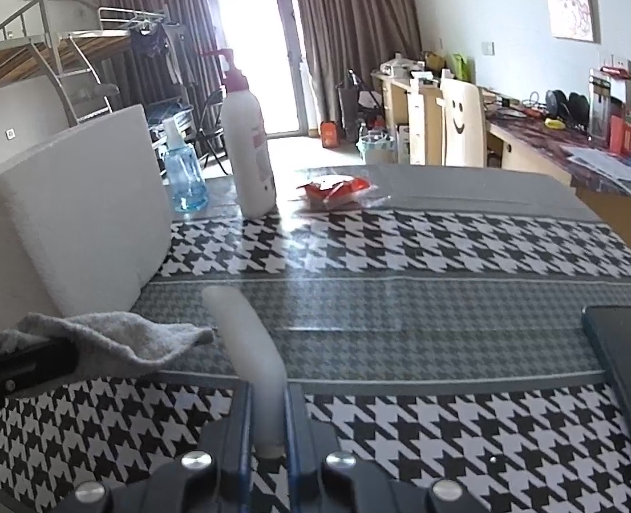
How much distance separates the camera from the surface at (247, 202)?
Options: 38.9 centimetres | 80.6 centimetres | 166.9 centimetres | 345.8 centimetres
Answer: 38.9 centimetres
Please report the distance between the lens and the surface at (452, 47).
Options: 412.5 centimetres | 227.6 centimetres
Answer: 227.6 centimetres
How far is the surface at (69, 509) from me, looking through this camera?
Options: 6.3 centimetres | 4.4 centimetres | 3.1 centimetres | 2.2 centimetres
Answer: 4.4 centimetres
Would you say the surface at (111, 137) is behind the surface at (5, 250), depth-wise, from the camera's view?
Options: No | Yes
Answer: Yes
